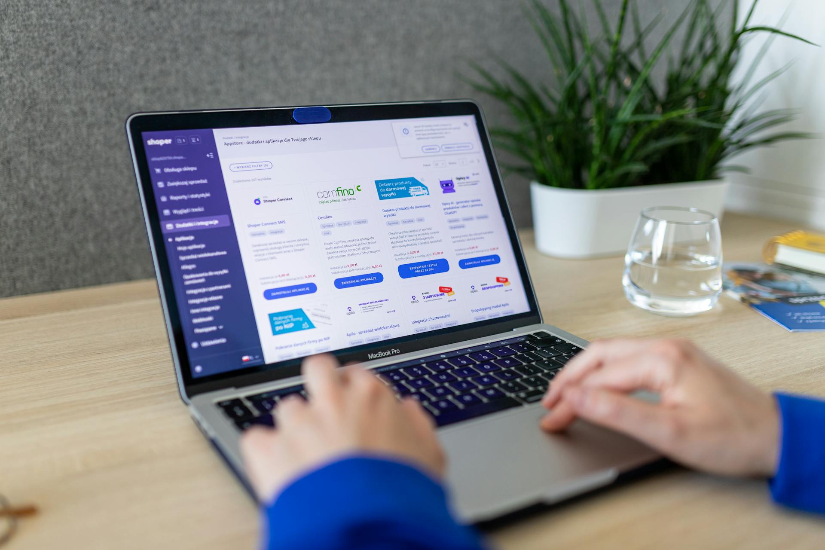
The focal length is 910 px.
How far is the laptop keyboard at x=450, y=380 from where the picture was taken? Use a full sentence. From the lens, the laptop keyboard at x=450, y=380 is about 57.9 centimeters away.
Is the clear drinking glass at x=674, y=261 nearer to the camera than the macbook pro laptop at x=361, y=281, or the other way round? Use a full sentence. Between the macbook pro laptop at x=361, y=281 and the clear drinking glass at x=674, y=261, the lens is nearest to the macbook pro laptop.
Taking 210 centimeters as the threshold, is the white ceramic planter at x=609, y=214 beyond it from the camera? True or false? false
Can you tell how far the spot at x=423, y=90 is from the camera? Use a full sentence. The distance from the camera to the spot at x=423, y=90 comes out to 93.7 centimeters.
